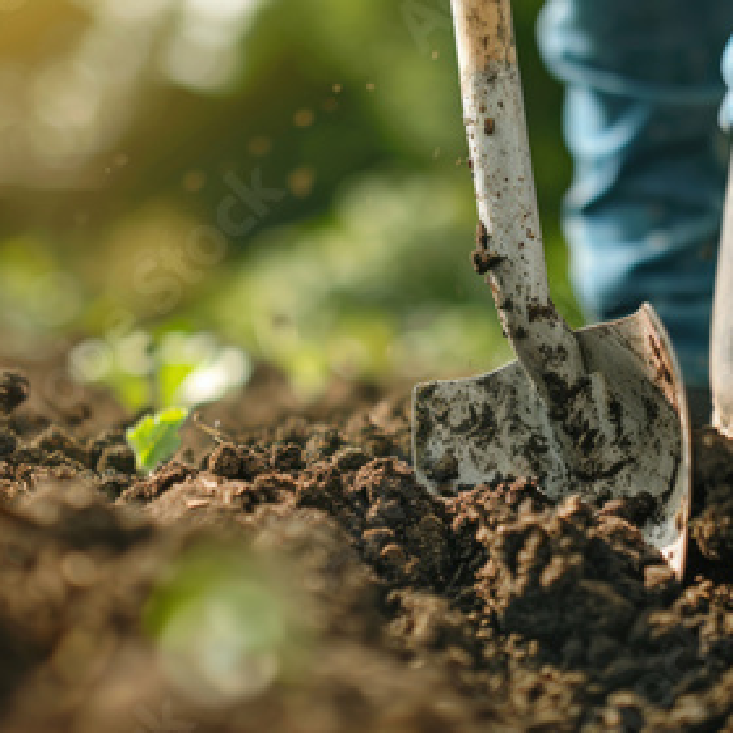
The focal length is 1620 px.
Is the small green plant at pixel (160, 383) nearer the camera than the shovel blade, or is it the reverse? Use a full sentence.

When the small green plant at pixel (160, 383) and the shovel blade are compared by distance to the camera, the closer is the shovel blade.

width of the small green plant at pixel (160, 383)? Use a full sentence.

The physical width of the small green plant at pixel (160, 383) comes out to 0.127 m.

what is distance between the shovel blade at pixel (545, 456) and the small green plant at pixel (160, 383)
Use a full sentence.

In the real scene, the shovel blade at pixel (545, 456) and the small green plant at pixel (160, 383) are separated by 0.385 m, point to point.

